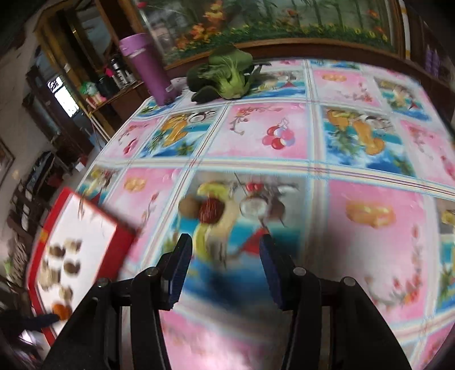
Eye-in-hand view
Operator: If the red date at (210, 212) were picked up and set down at the tray at (125, 230), which way would it have moved across the image: left or right?
A: right
B: left
Robot: B
Operator: Do you think the red date at (210, 212) is narrow enough for the gripper fingers if they open to 0.9 centimeters?
A: Yes
B: No
Robot: B
Operator: Measured from the camera's view, what's the offset of the brown round fruit at (189, 208) from the red date at (210, 212) in left/right, up/down and forward/back?
Robot: 2.0 centimeters to the left, then 0.3 centimeters up, then 0.5 centimeters forward
